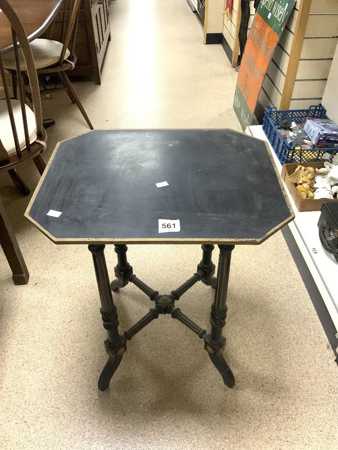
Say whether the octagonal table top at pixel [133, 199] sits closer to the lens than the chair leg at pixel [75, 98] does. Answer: yes
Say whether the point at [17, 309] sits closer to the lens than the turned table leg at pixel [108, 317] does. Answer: no
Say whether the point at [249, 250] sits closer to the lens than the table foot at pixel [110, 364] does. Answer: no
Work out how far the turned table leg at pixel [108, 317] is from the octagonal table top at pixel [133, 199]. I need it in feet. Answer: approximately 1.3ft
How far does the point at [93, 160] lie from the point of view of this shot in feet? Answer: approximately 5.0ft
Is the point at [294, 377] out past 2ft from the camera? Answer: yes
